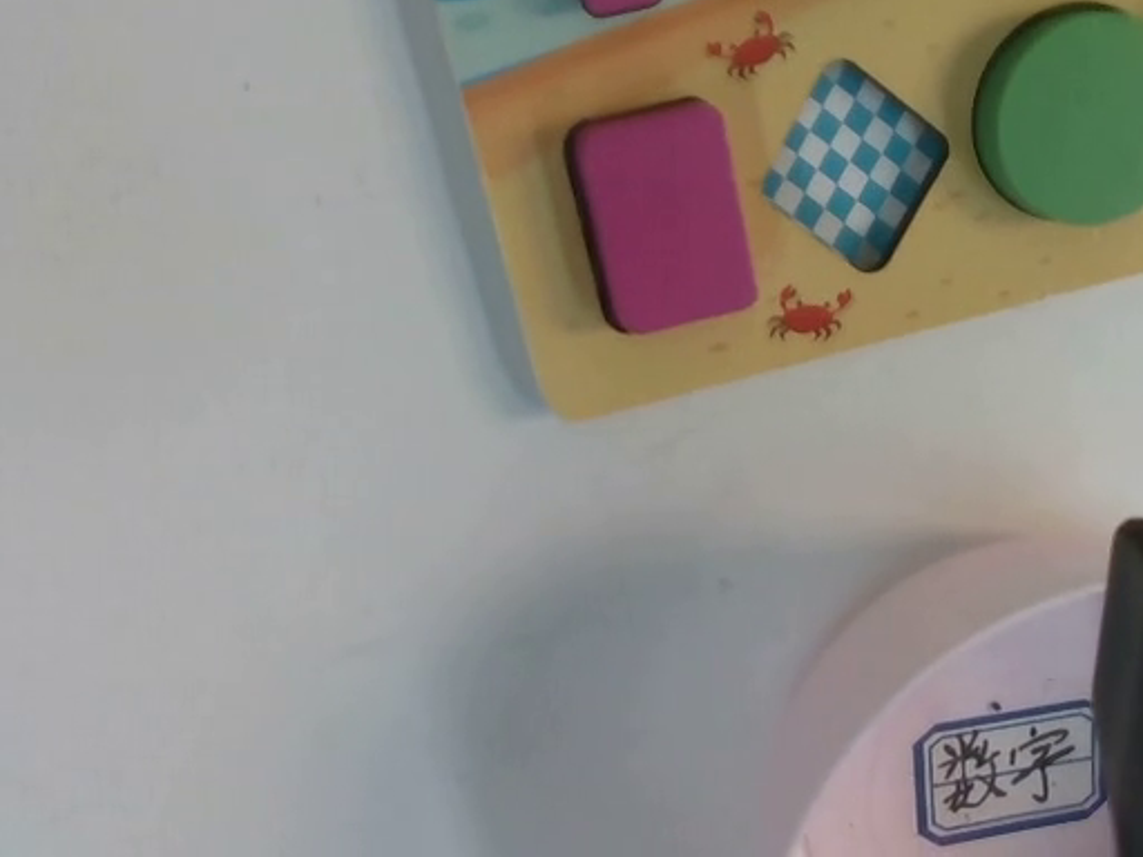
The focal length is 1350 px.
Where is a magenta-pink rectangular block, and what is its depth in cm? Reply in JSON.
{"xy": [652, 170], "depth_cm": 20.7}
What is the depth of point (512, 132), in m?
0.20
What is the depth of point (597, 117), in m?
0.21
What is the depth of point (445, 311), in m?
0.23
